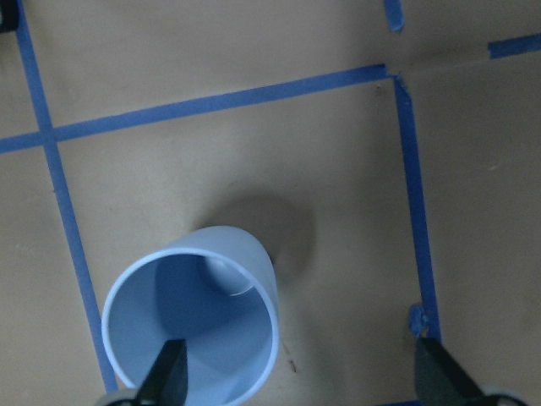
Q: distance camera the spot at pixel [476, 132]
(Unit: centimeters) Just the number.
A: 25.0
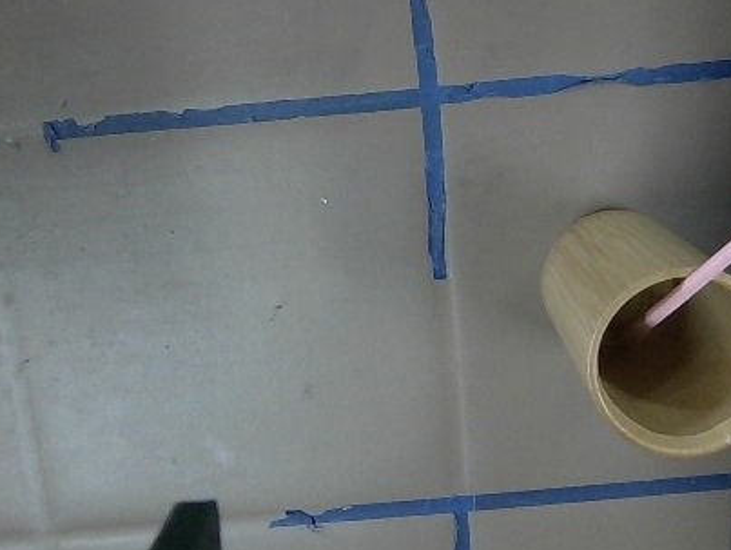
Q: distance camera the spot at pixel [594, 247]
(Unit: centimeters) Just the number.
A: 40.0
